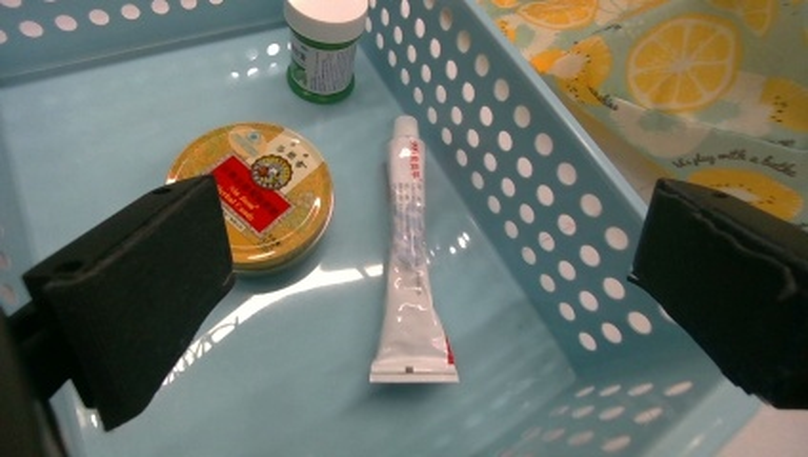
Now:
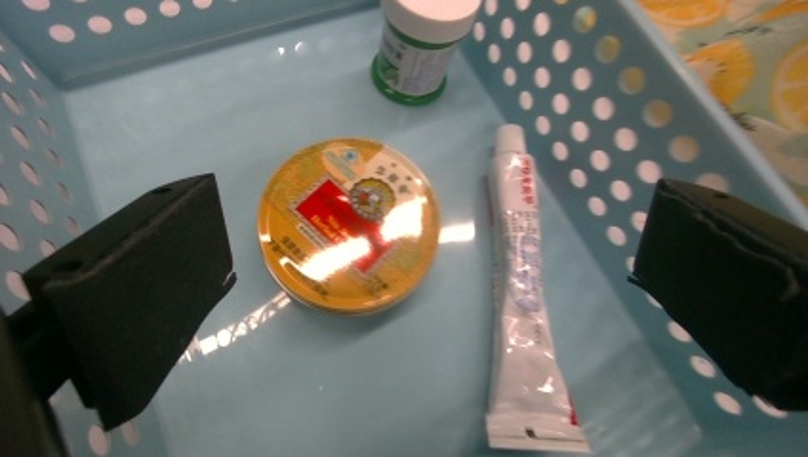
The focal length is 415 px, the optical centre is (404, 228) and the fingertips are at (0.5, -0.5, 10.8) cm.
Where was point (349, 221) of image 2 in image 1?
[249, 190]
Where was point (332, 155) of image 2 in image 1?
[237, 136]
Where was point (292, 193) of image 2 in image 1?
[198, 166]
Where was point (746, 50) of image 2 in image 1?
[604, 43]
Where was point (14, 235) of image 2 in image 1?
out of view
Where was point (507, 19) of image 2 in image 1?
[397, 27]
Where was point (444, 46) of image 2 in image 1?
[341, 47]
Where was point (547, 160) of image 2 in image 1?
[439, 146]
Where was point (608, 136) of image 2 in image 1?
[475, 115]
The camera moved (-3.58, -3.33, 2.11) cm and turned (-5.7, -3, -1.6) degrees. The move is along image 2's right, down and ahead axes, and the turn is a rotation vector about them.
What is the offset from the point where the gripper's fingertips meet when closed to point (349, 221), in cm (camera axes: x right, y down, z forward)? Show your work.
Match in image 1: (249, 190)
Lens distortion: small
Corrected for the turn = (249, 190) rotated by (5.7, 3, 1.6) degrees = (273, 145)
Shift in x = 273 - 349 = -76 px
Pixels from centre = 273 - 404 = -131 px
Depth = (focal length * move right - pixels from centre * move ahead) / shift = (415 * (-3.58) - (-131) * 2.11) / (-76) = (-1485.7 - (-276.41)) / (-76) = -1209.29 / (-76) = 15.9 cm
Right of the camera = (x - centre x) * depth / focal length = (349 - 404) * 15.9 / 415 = -2.1 cm
Down from the camera = (y - centre y) * depth / focal length = (221 - 228) * 15.9 / 415 = -0.3 cm
Offset = (right, down, depth) - fingertips = (-2.1, -0.3, 15.9) - (0.5, -0.5, 10.8) = (-2.6, 0.2, 5.1) cm
Between the fingers? no
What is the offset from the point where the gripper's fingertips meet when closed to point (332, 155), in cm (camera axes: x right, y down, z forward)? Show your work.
Match in image 1: (237, 136)
Lens distortion: small
Corrected for the turn = (237, 136) rotated by (5.7, 3, 1.6) degrees = (261, 89)
Shift in x = 261 - 332 = -71 px
Pixels from centre = 261 - 404 = -143 px
Depth = (focal length * move right - pixels from centre * move ahead) / shift = (415 * (-3.58) - (-143) * 2.11) / (-71) = (-1485.7 - (-301.73)) / (-71) = -1183.97 / (-71) = 16.7 cm
Right of the camera = (x - centre x) * depth / focal length = (332 - 404) * 16.7 / 415 = -2.9 cm
Down from the camera = (y - centre y) * depth / focal length = (155 - 228) * 16.7 / 415 = -2.9 cm
Offset = (right, down, depth) - fingertips = (-2.9, -2.9, 16.7) - (0.5, -0.5, 10.8) = (-3.4, -2.4, 5.9) cm
Between the fingers? no
